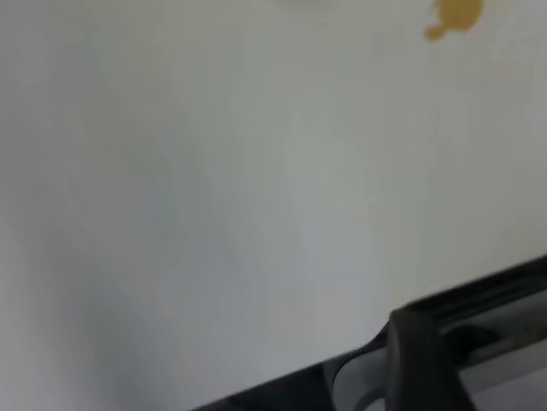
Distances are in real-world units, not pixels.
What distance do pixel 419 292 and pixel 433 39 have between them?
22.7 centimetres

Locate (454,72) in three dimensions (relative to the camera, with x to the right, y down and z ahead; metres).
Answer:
(0.162, -0.119, 0.529)

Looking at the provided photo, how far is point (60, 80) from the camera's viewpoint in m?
0.501

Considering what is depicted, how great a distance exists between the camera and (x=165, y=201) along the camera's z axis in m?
0.511

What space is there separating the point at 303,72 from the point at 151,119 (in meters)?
0.139

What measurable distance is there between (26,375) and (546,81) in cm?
52.8

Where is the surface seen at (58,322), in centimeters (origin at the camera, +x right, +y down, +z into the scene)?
(-18.5, 10.1, 50.7)

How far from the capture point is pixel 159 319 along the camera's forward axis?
0.513m

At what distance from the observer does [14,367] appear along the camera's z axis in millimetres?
505

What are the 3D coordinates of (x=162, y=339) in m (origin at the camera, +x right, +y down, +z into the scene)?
(-0.097, 0.118, 0.514)

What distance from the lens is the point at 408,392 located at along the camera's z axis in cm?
9.0

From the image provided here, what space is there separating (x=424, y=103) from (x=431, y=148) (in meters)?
0.041

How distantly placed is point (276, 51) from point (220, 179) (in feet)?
0.401

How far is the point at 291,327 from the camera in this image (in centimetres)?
52.2

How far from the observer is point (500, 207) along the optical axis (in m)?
0.535

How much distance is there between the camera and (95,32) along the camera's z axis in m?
0.503

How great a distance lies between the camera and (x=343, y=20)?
0.520 meters

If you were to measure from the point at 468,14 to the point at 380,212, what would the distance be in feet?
0.629
